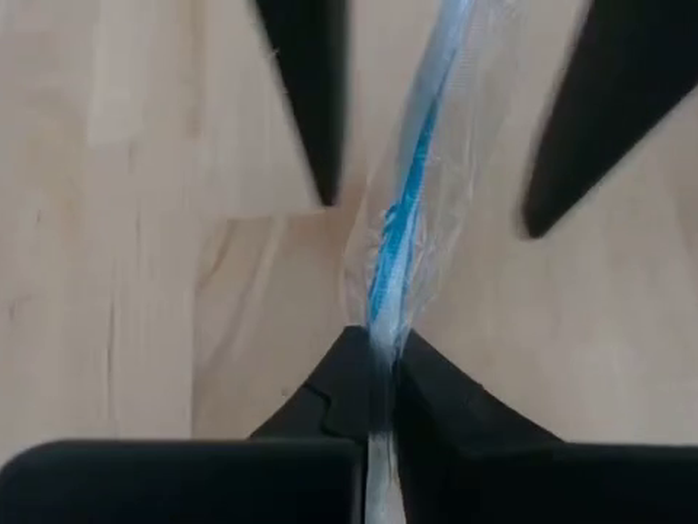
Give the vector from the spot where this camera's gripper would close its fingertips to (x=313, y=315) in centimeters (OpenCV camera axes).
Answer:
(-2.0, -0.1, 4.7)

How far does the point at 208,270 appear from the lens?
6.36 inches

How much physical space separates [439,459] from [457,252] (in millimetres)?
102

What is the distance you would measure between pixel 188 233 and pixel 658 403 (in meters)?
0.16

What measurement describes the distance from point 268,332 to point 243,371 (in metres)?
0.01

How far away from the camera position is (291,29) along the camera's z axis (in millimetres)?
77

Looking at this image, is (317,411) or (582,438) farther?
(582,438)

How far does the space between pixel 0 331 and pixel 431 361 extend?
156mm

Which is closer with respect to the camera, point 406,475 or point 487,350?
point 406,475

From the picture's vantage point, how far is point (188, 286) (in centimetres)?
16.0

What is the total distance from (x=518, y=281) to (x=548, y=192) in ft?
0.22

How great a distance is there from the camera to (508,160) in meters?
0.16

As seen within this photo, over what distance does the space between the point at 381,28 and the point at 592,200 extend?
99 millimetres

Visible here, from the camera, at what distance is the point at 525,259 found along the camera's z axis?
15.6 cm

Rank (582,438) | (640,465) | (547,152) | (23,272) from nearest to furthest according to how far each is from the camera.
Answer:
(640,465) < (547,152) < (582,438) < (23,272)

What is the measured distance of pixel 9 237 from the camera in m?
0.17

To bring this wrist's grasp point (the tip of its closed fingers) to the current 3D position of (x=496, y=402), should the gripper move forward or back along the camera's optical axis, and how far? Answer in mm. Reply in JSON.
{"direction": "back", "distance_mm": 39}

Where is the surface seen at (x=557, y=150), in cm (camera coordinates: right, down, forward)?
(4.0, -2.1, 9.0)

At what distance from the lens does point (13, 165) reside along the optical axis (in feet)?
0.57

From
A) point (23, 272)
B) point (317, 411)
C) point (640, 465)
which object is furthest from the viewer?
point (23, 272)

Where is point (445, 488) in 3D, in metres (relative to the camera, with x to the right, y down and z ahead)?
(0.013, 0.030, 0.062)

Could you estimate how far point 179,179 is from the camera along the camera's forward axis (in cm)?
17.0

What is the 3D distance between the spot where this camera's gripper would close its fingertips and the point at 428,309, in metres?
0.05

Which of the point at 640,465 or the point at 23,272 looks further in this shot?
the point at 23,272

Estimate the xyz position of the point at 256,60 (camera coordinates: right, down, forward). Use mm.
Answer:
(-35, -77, 179)

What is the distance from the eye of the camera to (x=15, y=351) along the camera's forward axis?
0.16m

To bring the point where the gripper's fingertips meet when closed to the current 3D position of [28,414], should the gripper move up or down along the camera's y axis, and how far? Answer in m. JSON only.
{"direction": "down", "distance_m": 0.032}
